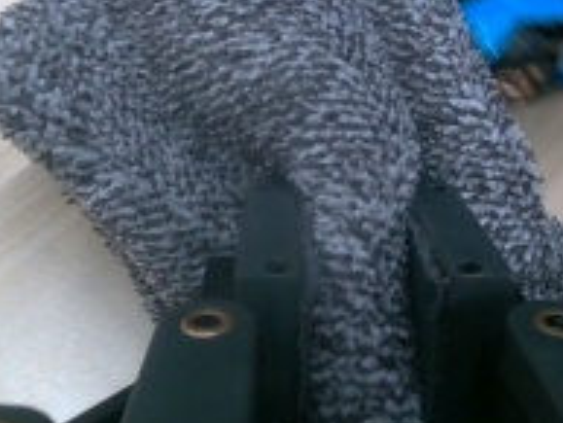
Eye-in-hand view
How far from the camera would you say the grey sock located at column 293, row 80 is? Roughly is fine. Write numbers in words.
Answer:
Nine centimetres.
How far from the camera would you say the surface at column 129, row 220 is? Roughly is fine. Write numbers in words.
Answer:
Ten centimetres.
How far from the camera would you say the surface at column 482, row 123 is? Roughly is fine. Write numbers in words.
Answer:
Nine centimetres.
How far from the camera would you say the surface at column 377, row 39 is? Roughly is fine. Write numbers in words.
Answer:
Ten centimetres.
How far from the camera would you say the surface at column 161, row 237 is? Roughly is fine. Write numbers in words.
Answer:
Ten centimetres.
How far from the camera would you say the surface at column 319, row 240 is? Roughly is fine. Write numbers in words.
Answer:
Nine centimetres.
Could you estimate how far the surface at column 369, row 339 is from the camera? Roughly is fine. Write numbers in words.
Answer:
Eight centimetres.
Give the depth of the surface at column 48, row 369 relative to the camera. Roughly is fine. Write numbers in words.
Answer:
Thirteen centimetres.
